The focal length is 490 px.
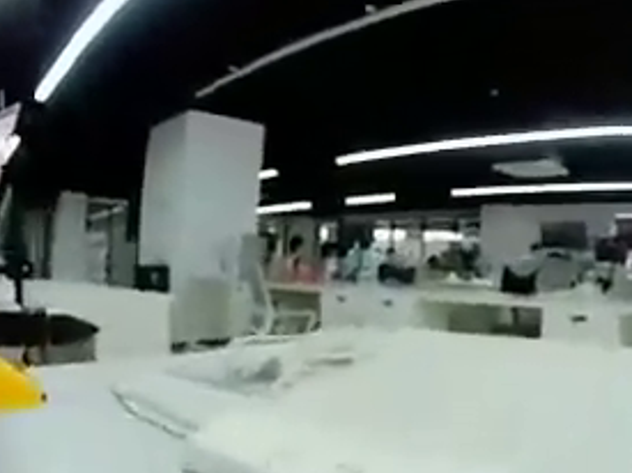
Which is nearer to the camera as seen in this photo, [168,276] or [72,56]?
[72,56]

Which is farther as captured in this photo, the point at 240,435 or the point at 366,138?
the point at 366,138

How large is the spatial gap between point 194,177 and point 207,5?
5.875 feet

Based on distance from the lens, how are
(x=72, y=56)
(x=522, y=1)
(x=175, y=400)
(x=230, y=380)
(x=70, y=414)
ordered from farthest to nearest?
(x=72, y=56)
(x=522, y=1)
(x=230, y=380)
(x=175, y=400)
(x=70, y=414)

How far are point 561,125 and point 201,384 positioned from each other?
4475 millimetres

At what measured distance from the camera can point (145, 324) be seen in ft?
7.373

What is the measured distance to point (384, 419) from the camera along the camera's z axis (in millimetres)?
447

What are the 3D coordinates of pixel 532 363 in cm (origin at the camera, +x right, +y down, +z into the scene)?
(35.0, 20.8, 72.0)

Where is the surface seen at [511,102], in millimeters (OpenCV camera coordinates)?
(1796, -1335, 4272)

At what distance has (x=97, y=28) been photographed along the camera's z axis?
3208 mm

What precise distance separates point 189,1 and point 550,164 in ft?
12.025

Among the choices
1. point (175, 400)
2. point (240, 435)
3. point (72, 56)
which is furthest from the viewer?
point (72, 56)

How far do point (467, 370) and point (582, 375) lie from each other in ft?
0.582

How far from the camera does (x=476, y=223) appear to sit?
4.846 meters

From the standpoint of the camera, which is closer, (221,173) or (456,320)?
(456,320)

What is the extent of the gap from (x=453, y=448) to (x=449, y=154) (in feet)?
16.034

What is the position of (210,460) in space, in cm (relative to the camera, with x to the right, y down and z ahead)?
(-7.6, 14.2, 29.2)

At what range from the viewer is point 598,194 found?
430.7cm

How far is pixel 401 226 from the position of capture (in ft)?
16.790

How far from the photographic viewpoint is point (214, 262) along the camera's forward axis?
15.342 feet

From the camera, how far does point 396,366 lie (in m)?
0.717

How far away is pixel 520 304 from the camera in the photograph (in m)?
2.411

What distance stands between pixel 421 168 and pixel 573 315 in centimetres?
319.7
